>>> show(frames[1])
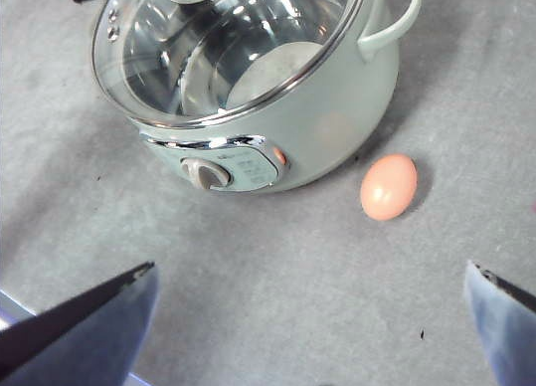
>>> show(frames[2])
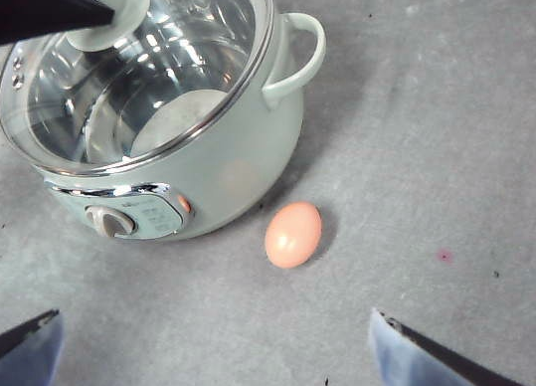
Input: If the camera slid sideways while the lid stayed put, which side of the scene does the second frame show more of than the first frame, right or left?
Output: right
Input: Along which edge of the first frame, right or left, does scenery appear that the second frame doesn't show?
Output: left
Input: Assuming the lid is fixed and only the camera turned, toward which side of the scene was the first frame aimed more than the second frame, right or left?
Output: left
